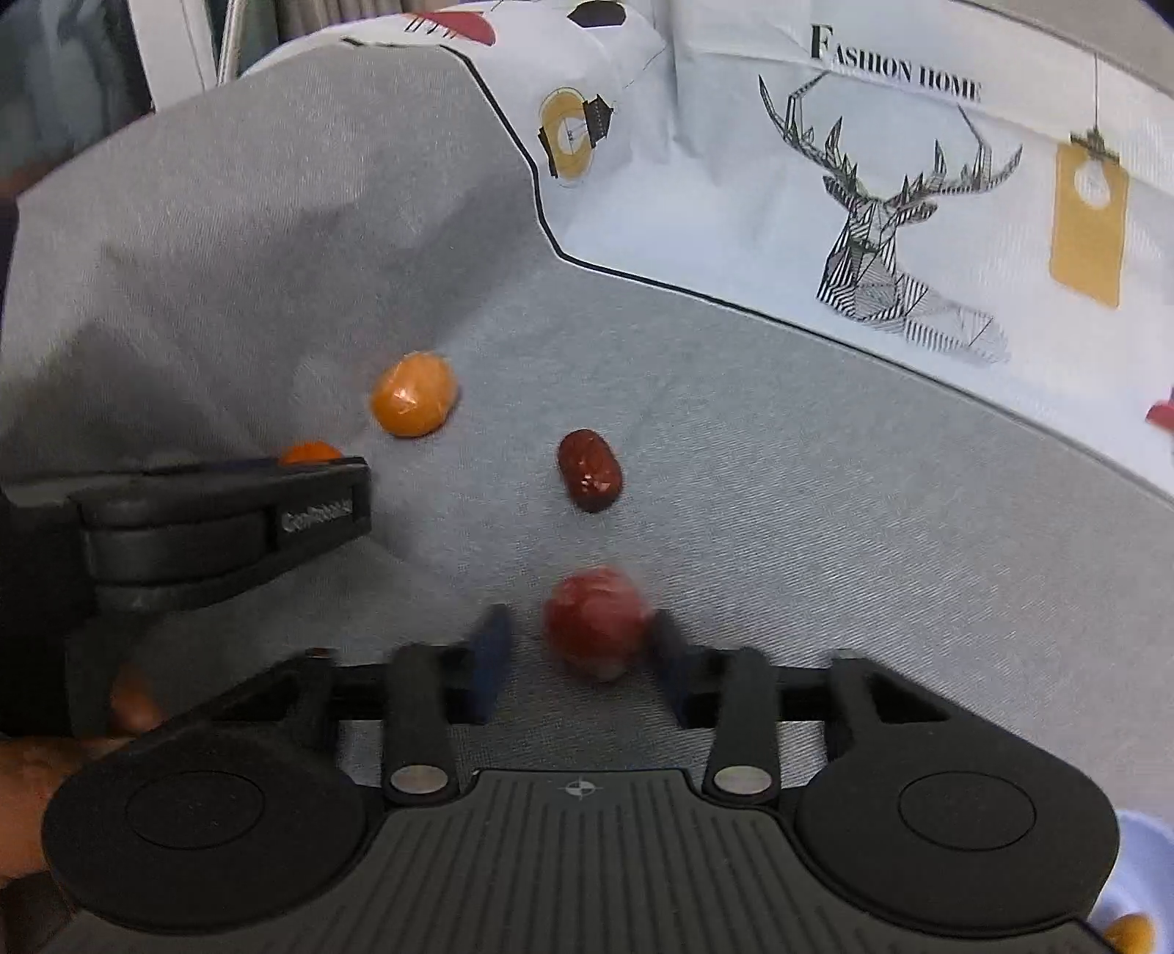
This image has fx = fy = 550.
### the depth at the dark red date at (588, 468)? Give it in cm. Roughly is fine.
It's about 20 centimetres away.

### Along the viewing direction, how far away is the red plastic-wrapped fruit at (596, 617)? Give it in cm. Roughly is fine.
It's roughly 13 centimetres from the lens.

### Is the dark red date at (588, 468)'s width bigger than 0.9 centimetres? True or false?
true

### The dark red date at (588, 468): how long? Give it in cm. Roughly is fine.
My estimate is 3 centimetres.

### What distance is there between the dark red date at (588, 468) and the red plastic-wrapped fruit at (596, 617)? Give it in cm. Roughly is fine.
My estimate is 7 centimetres.

